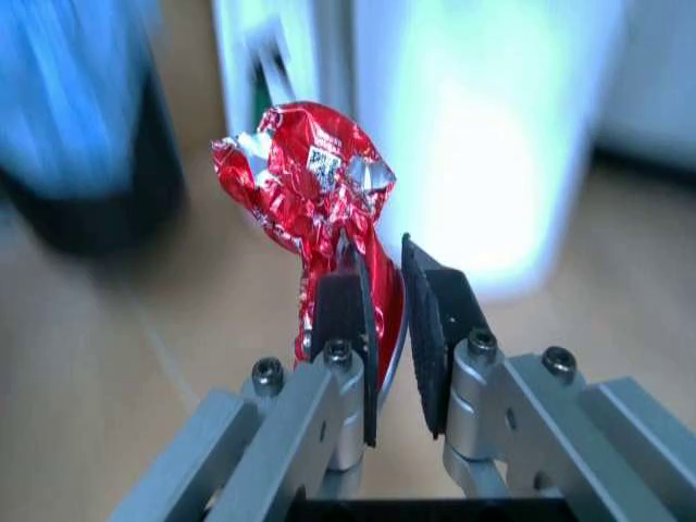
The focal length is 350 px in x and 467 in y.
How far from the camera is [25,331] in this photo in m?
0.557

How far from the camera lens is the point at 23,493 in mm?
381

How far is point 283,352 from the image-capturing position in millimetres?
500

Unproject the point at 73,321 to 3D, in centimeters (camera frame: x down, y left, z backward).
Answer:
(6.8, 44.2, -56.9)

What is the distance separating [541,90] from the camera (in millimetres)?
380

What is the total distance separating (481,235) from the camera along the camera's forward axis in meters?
0.462

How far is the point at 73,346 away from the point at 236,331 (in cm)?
24.8

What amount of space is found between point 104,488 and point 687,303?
0.803 m

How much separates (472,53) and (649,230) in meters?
0.540

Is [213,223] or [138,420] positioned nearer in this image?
[138,420]

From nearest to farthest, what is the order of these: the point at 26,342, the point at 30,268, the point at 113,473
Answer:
the point at 113,473 < the point at 26,342 < the point at 30,268

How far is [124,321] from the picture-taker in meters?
0.564

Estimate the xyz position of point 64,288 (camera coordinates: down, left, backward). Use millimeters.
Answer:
(32, 507, -633)

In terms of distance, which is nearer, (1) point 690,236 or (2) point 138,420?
(2) point 138,420

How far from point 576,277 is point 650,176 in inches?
11.67

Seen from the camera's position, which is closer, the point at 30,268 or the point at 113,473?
the point at 113,473

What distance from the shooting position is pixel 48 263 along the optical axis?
69.2cm

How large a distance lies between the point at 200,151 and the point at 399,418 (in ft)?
2.244

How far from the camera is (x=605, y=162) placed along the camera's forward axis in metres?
0.740

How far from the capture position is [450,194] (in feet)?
1.489

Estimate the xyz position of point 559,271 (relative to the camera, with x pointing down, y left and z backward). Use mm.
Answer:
(8, -366, -596)

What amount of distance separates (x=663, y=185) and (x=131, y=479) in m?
0.964

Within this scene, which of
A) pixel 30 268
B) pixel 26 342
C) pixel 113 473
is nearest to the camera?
pixel 113 473
